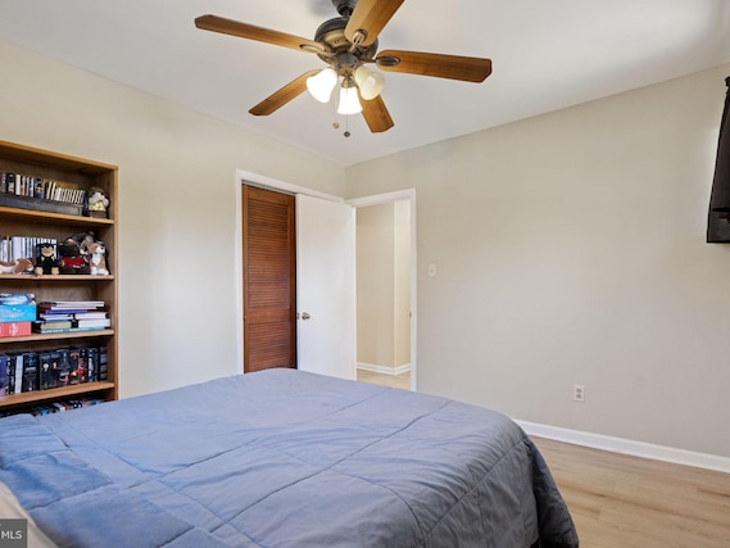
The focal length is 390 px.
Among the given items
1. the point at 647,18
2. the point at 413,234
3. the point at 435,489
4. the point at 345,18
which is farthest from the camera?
the point at 413,234

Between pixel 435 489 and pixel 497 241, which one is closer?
pixel 435 489

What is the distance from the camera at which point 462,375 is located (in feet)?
11.6

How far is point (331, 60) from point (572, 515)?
2.52 meters

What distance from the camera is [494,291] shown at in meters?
3.38

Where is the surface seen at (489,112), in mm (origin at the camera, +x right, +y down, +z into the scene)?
(956, -1250, 3092)

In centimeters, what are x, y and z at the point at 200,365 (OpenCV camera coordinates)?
(-126, 70, 296)

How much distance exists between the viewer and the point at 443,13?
6.42ft

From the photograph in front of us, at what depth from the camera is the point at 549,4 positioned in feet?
6.27

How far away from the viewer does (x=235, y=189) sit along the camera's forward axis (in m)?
3.25

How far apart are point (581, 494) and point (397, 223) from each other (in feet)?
12.0

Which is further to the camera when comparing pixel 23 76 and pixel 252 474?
pixel 23 76

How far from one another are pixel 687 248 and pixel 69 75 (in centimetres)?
401

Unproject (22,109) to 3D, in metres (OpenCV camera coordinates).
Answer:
(-1.93, -0.92, 2.14)

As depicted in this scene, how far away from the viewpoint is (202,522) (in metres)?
0.84

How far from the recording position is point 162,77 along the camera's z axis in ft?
8.17

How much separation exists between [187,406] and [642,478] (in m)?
2.64

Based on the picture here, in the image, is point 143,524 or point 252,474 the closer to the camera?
point 143,524

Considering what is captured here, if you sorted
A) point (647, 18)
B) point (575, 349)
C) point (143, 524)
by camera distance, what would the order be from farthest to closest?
1. point (575, 349)
2. point (647, 18)
3. point (143, 524)

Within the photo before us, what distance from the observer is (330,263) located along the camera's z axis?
4.14 metres

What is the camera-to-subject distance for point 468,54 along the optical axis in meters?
2.30

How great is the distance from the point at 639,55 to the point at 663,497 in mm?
2501

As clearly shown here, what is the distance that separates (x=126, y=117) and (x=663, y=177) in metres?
3.61
